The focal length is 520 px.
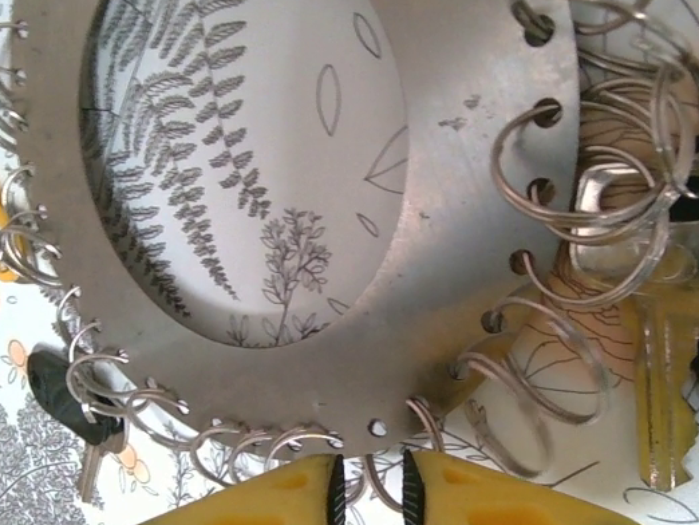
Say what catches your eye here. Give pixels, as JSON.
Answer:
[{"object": "keyring", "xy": [466, 130]}]

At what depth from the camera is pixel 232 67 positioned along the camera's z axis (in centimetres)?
11.0

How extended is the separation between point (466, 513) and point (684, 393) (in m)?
0.040

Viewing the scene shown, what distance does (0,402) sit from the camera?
20.3 centimetres

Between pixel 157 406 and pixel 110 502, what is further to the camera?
pixel 110 502

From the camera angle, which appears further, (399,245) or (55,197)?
(55,197)

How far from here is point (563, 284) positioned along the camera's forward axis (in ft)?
0.274

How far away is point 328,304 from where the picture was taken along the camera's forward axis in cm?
11.0

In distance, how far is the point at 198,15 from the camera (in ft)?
0.368

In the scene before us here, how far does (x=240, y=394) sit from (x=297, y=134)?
0.061 m

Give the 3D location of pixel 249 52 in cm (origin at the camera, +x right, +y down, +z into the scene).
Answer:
(-2.0, -4.2, 10.7)

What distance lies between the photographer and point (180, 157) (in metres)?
0.124

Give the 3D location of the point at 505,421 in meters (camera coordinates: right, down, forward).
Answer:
(0.028, 0.029, 0.093)

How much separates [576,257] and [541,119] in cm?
2.2

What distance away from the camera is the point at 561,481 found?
0.090 meters

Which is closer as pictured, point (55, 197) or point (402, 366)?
point (402, 366)

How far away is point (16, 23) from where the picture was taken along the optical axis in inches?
5.39

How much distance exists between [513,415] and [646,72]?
2.33 inches
